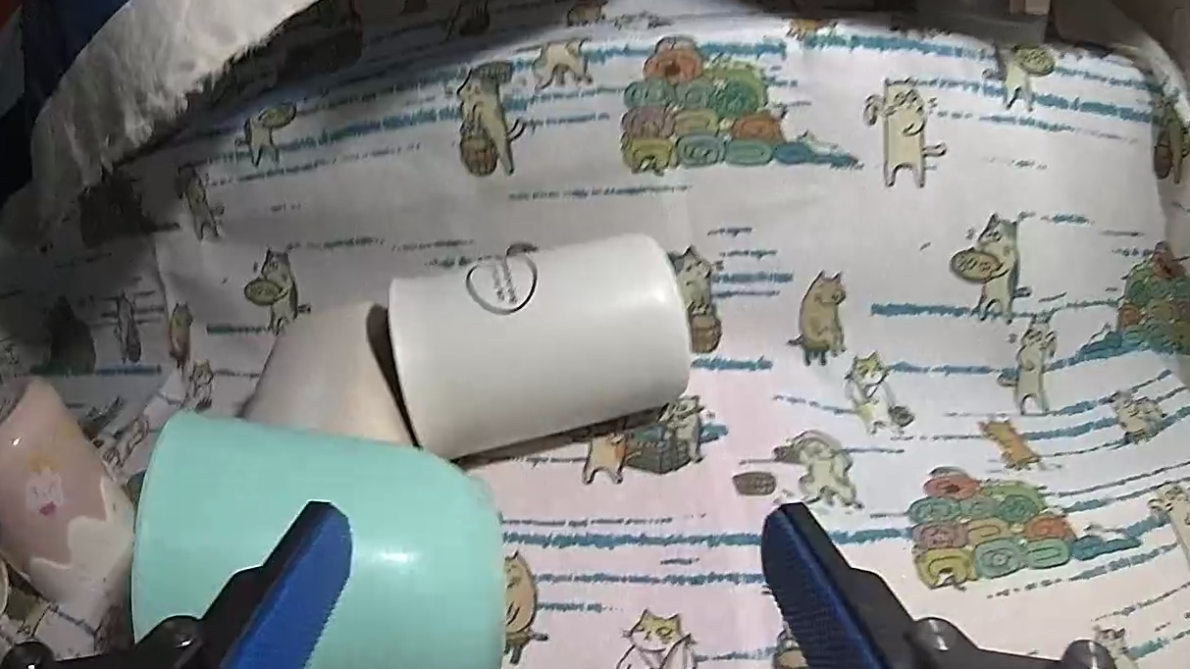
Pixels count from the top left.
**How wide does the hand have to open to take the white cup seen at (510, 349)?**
0.072 m.

